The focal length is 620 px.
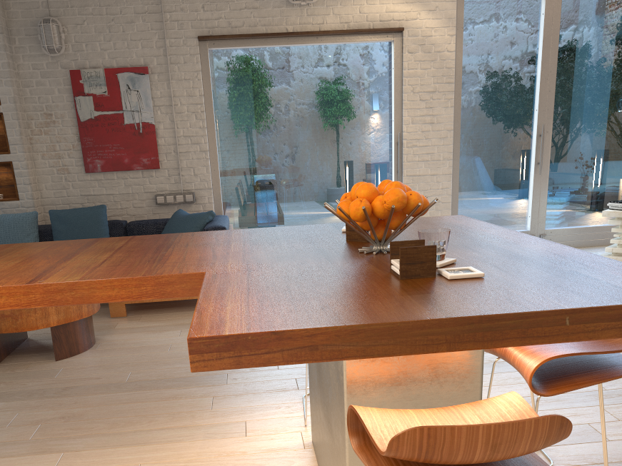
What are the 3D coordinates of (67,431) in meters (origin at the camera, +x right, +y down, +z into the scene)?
(-1.19, 0.95, 2.88)

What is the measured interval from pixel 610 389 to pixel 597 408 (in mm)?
284

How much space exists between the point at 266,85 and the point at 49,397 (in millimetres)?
4237

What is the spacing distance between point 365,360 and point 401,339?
366 mm

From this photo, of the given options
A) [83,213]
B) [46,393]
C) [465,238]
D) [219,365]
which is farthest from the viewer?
[83,213]

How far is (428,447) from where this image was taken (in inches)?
42.8

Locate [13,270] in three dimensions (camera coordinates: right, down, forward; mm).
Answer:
(-975, 122, 2042)

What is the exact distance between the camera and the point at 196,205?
21.9 ft

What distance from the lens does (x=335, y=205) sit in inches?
273

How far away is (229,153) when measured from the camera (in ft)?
22.2

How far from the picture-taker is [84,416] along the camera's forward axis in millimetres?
3056

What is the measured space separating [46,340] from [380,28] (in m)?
4.40

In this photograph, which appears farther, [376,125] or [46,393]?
[376,125]

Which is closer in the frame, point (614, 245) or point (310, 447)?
point (310, 447)

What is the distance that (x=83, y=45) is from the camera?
6.39 meters

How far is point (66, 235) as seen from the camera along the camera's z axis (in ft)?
19.6

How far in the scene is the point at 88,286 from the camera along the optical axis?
5.97ft

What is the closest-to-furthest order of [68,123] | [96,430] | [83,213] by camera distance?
1. [96,430]
2. [83,213]
3. [68,123]

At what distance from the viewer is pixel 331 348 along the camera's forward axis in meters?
1.21

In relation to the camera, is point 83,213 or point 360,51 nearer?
point 83,213

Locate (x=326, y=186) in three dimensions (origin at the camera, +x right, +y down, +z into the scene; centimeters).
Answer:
(17, -48, 691)

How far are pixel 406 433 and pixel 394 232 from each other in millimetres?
981

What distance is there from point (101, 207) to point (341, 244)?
14.3 ft
